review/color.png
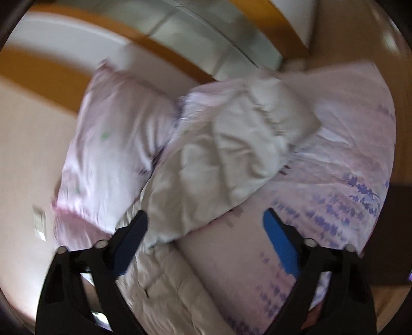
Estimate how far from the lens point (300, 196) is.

14.2 centimetres

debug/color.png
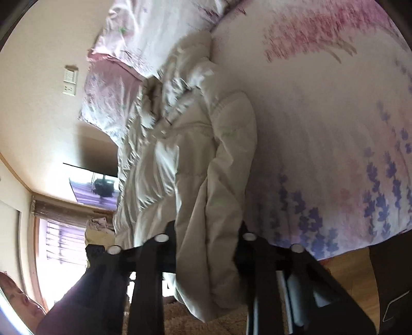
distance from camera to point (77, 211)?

243.8 centimetres

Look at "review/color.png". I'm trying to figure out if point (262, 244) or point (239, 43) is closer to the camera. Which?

point (262, 244)

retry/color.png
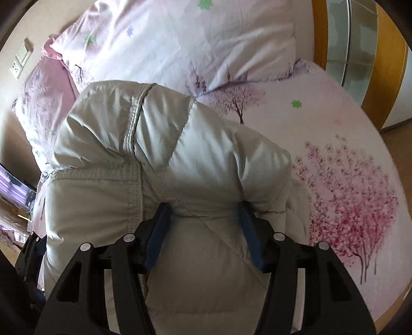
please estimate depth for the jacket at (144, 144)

9.9 centimetres

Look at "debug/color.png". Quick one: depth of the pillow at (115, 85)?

48.4 centimetres

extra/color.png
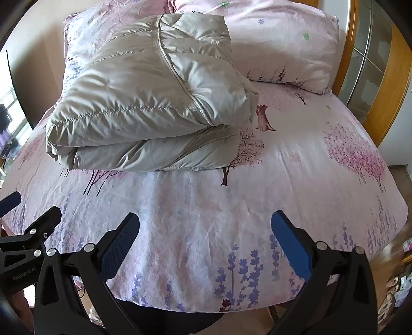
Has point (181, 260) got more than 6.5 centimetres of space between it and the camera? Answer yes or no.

yes

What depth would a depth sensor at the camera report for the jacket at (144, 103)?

11.4 centimetres

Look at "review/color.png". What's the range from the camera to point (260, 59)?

113.3 centimetres

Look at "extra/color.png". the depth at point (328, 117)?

30.7 centimetres

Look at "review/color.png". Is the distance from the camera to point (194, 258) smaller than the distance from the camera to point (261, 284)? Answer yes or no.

no

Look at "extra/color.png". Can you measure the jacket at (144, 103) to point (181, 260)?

14.4 centimetres

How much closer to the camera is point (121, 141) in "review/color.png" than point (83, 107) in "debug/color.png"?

17.2 centimetres

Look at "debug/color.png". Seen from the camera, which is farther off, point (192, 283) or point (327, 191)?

point (327, 191)

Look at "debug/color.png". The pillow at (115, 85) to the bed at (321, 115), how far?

65.0 centimetres

